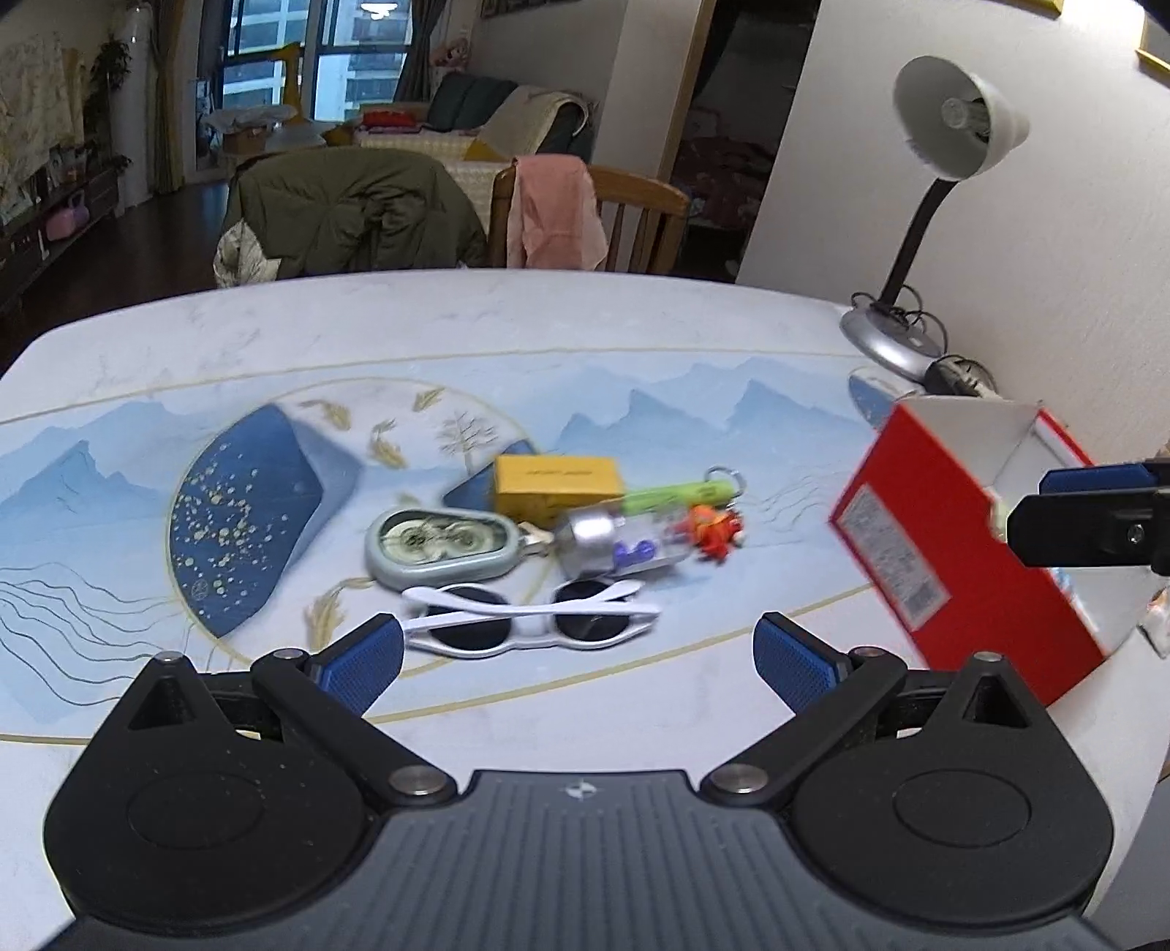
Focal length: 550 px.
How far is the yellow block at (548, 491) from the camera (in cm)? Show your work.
Physical size ~ 7.2 cm
Opposite edges: (495, 491), (623, 493)
Size in pixels = sqrt((623 - 495)**2 + (493 - 491)**2) = 128 px
Distance = focal length * physical size / size in pixels = 550 * 7.2 / 128 = 30.9 cm
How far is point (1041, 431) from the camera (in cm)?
39.9
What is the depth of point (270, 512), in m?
0.288
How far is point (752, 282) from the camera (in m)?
1.228
